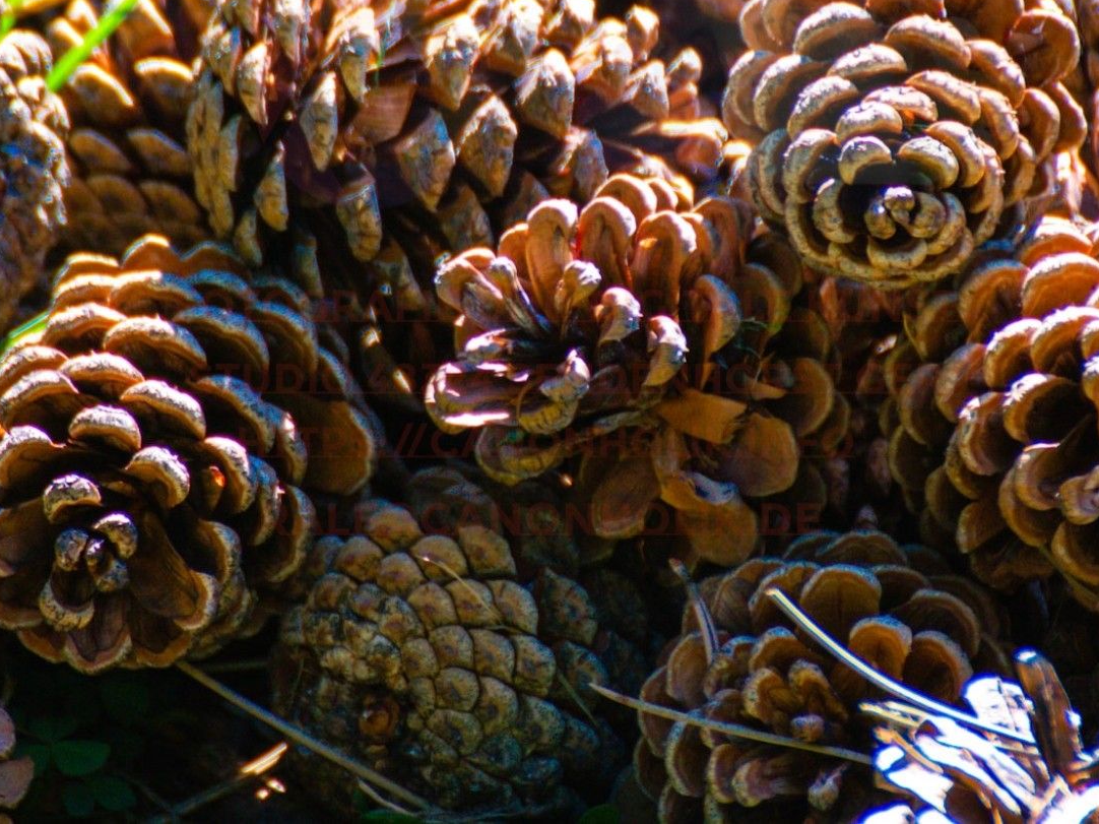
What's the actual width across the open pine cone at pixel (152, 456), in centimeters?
5.6cm

